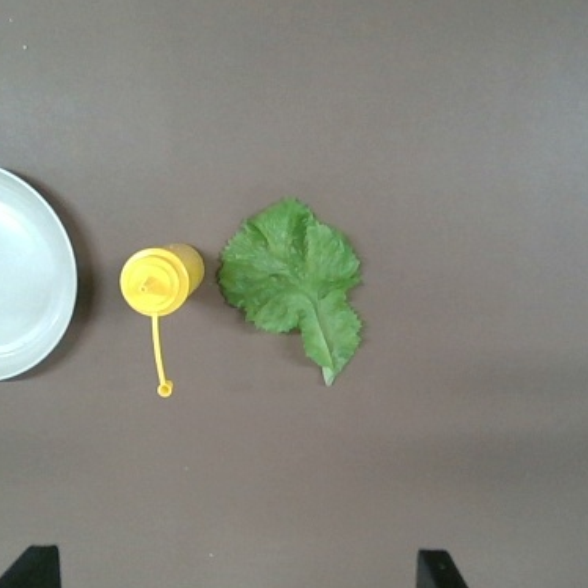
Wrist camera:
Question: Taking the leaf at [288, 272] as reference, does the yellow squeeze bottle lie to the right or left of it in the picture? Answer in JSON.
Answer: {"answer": "left"}

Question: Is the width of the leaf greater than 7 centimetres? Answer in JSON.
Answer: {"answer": true}

